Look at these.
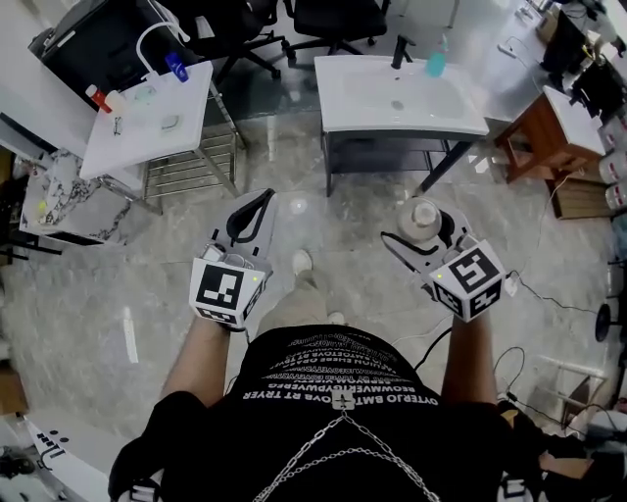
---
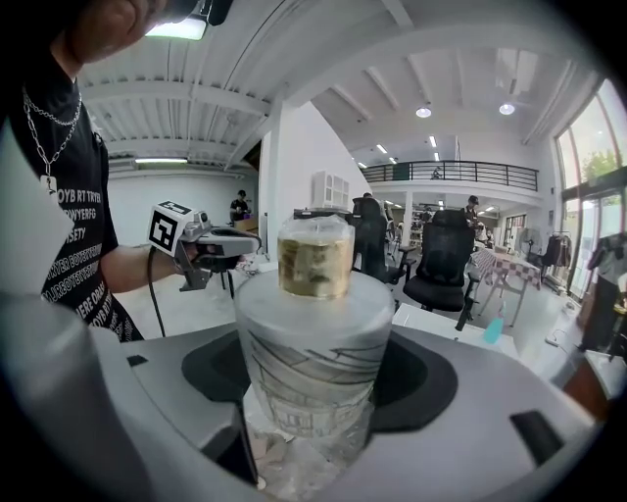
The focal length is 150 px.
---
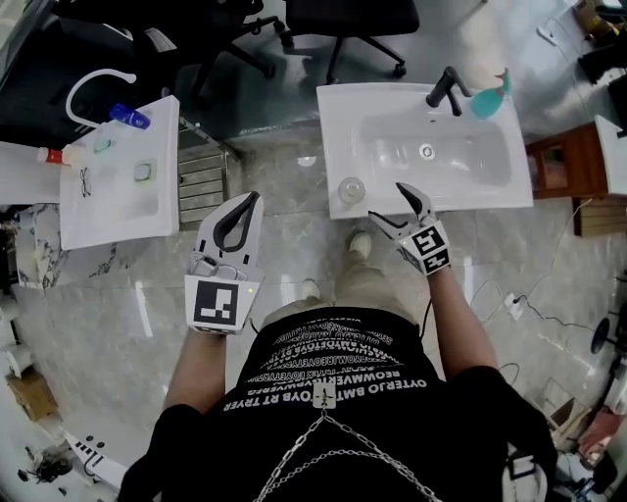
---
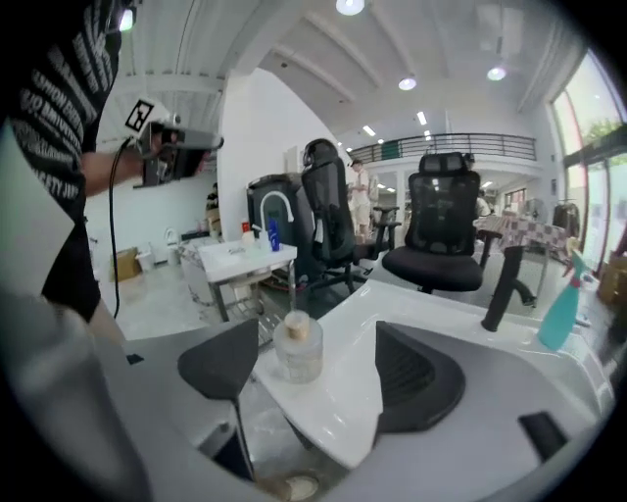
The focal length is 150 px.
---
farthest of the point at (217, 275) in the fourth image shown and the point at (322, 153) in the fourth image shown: The point at (322, 153) in the fourth image shown
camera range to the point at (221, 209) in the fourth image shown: 1.34 meters
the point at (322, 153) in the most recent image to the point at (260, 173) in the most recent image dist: 1.81 meters
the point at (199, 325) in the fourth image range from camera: 1.26 meters
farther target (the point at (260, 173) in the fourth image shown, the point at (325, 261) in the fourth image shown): The point at (260, 173) in the fourth image shown
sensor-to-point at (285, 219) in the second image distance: 1.70 meters
